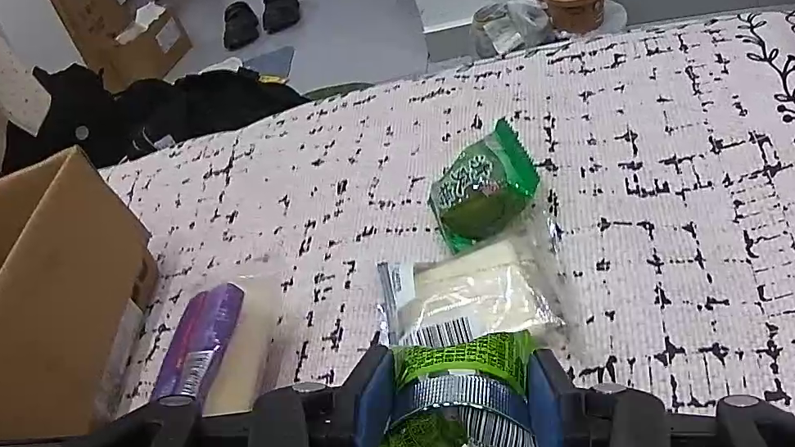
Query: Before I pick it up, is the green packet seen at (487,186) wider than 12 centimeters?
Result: no
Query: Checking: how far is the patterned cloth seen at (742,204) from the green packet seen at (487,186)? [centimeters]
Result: 11.0 centimeters
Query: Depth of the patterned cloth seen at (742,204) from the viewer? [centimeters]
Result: 24.3 centimeters
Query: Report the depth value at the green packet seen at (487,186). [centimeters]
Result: 25.7 centimeters
